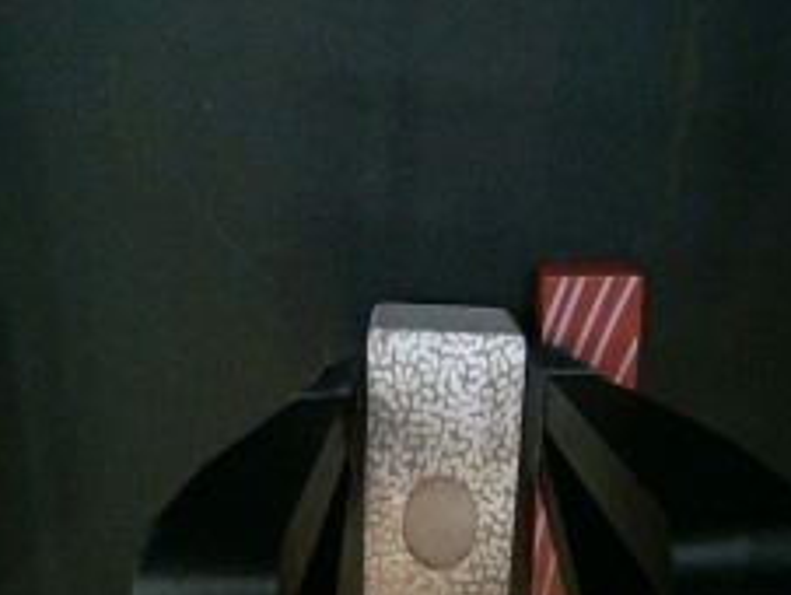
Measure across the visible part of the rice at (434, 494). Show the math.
Real span ≈ 3.5 cm
Opposite edges: (369, 493), (516, 496)
Apparent span = √((516 - 369)² + (496 - 493)²) = 147 px
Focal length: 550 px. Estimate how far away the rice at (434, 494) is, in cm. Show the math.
Depth = focal length · real span / apparent span = 550 · 3.5 / 147 = 13.1 cm
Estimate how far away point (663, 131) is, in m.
0.131
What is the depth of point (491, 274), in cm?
14.4
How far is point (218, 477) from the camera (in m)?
0.086
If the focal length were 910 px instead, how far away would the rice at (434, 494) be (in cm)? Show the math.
Depth = focal length · real span / apparent span = 910 · 3.5 / 147 = 21.7 cm
